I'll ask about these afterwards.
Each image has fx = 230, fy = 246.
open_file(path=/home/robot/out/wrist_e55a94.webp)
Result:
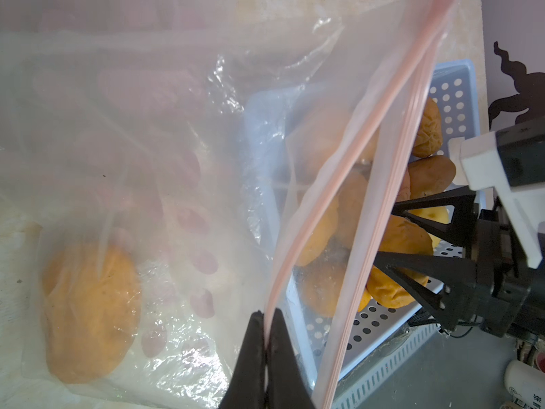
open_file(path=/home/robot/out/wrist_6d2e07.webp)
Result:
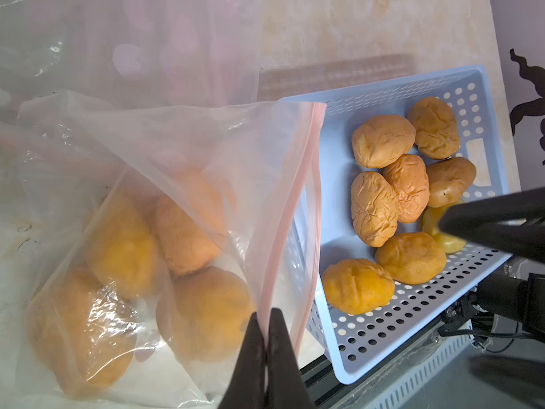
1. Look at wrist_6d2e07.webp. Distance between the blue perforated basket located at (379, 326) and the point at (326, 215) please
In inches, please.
5.2
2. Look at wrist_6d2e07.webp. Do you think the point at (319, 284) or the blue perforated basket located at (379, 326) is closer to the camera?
point at (319, 284)
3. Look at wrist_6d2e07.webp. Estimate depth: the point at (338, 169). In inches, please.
12.5
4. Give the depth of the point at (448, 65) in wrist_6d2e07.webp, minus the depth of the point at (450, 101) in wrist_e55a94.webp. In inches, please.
3.6
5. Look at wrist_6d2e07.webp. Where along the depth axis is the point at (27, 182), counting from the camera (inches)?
7.3
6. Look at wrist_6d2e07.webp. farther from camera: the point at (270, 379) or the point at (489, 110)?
point at (489, 110)
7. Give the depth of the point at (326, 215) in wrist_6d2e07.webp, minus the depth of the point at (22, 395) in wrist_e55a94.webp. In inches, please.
5.2
